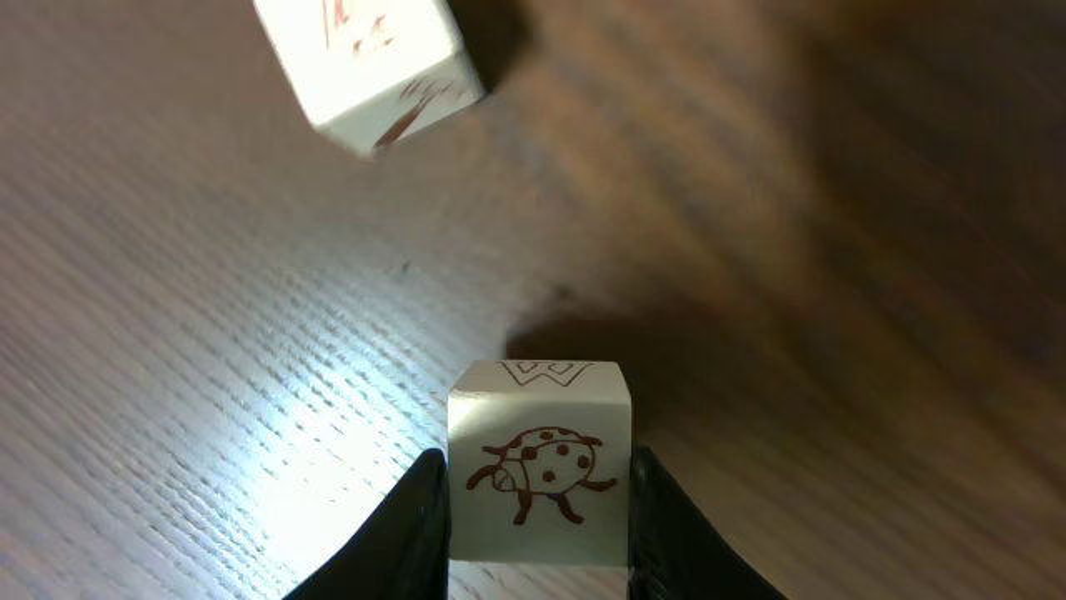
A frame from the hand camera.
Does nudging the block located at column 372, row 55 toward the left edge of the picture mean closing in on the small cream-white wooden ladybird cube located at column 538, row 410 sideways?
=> no
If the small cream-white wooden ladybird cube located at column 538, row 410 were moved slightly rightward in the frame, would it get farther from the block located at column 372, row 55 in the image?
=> yes
